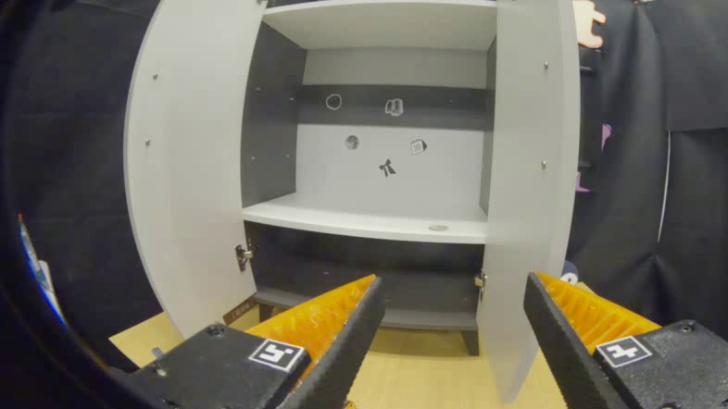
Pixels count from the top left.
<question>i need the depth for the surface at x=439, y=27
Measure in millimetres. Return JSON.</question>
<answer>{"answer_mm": 474}</answer>
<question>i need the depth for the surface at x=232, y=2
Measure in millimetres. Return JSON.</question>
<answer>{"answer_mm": 361}</answer>
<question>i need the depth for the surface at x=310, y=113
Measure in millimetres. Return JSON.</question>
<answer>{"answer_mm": 775}</answer>
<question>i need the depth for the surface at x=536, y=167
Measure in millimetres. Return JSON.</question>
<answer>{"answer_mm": 237}</answer>
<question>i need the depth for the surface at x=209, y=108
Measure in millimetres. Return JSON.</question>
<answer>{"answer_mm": 430}</answer>
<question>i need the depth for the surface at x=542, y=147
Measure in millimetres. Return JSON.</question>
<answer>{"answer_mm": 221}</answer>
